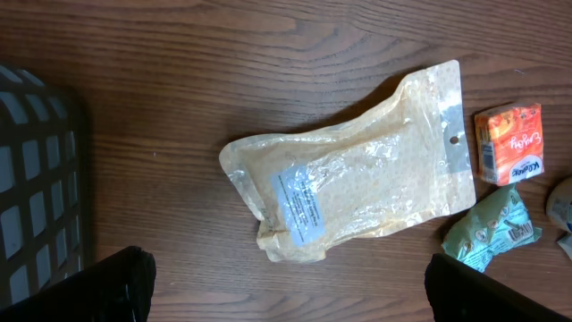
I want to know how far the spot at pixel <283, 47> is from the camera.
I'd say 263 millimetres.
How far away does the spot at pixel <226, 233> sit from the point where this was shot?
About 299 millimetres.
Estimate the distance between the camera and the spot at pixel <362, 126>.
257 millimetres from the camera.
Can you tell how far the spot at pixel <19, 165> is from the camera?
Somewhere near 161 millimetres.
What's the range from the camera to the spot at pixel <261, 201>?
Around 267 millimetres.
